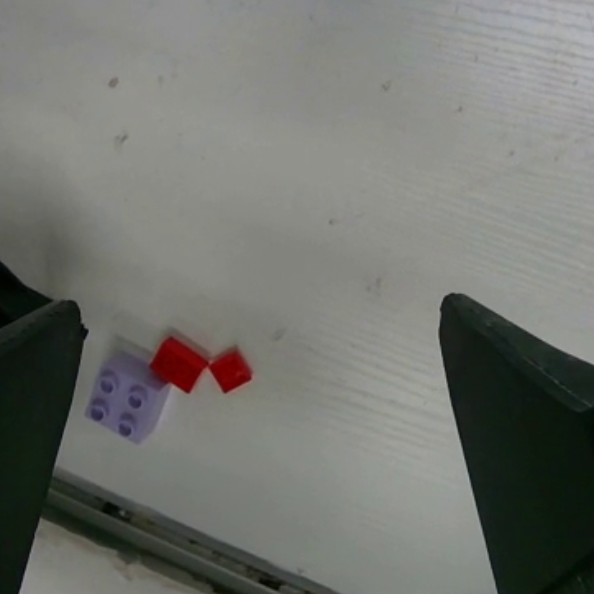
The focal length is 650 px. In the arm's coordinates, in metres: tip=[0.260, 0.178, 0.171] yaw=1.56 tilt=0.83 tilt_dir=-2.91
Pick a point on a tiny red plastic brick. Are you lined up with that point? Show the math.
Tiny red plastic brick: pixel (178, 363)
Spot straight below the gripper: (356, 244)
Error right in the picture ≈ -0.085 m
Error up in the picture ≈ -0.058 m
Picture right, in the arm's axes = (cos(yaw), sin(yaw)) = (cos(1.56), sin(1.56)) = (0.011, 1.000)
Picture up, in the arm's axes = (-sin(yaw), cos(yaw)) = (-1.000, 0.011)
Move = error right * picture right + error up * picture up = -0.085 * (0.011, 1.000) + (-0.058) * (-1.000, 0.011) = (0.057, -0.086) m
Target = tip + move = (0.260, 0.178) + (0.057, -0.086) = (0.317, 0.092) m
Length of the move = sqrt(0.057^2 + (-0.086)^2) = 0.103 m
Lined up (within 0.02 m)? 0.103 >= 0.02, so no
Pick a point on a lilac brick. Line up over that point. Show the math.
Lilac brick: pixel (127, 402)
Spot straight below the gripper: (356, 244)
Error right in the picture ≈ -0.107 m
Error up in the picture ≈ -0.075 m
Picture right, in the arm's axes = (cos(yaw), sin(yaw)) = (cos(1.56), sin(1.56)) = (0.011, 1.000)
Picture up, in the arm's axes = (-sin(yaw), cos(yaw)) = (-1.000, 0.011)
Move = error right * picture right + error up * picture up = -0.107 * (0.011, 1.000) + (-0.075) * (-1.000, 0.011) = (0.074, -0.108) m
Target = tip + move = (0.260, 0.178) + (0.074, -0.108) = (0.334, 0.070) m
Length of the move = sqrt(0.074^2 + (-0.108)^2) = 0.131 m
Lined up already (within 0.02 m)? 0.131 >= 0.02, so no
